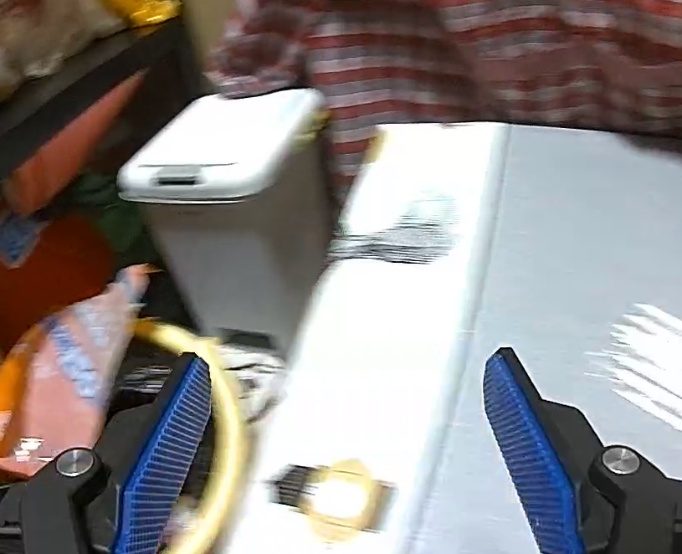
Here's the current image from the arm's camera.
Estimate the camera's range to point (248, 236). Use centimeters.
57.9
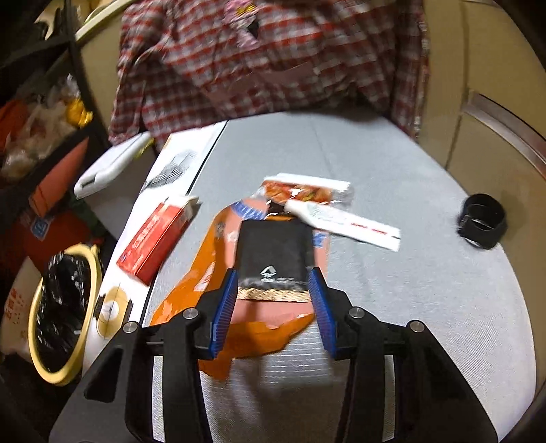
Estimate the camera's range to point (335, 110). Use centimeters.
43.3
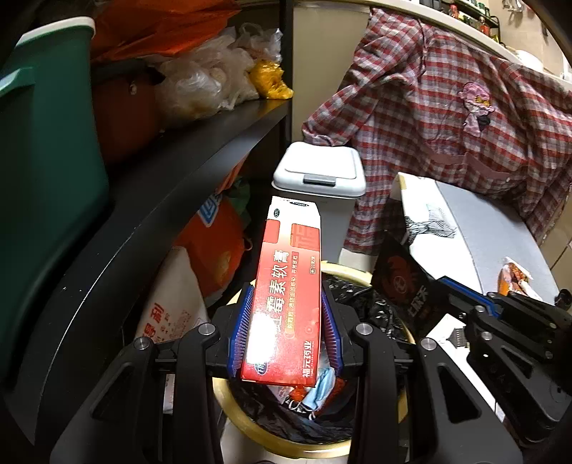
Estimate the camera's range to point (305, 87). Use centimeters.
50.4
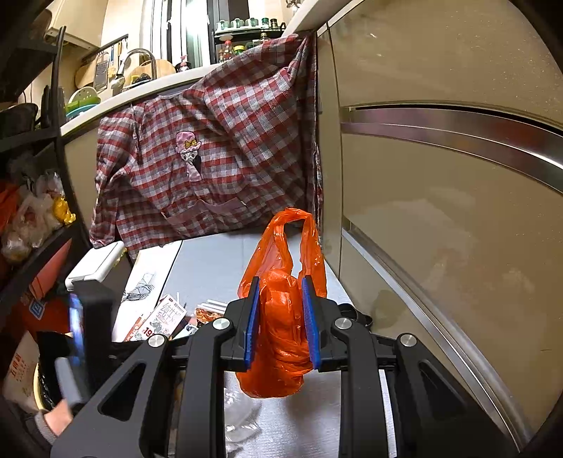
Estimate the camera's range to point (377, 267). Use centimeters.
27.0
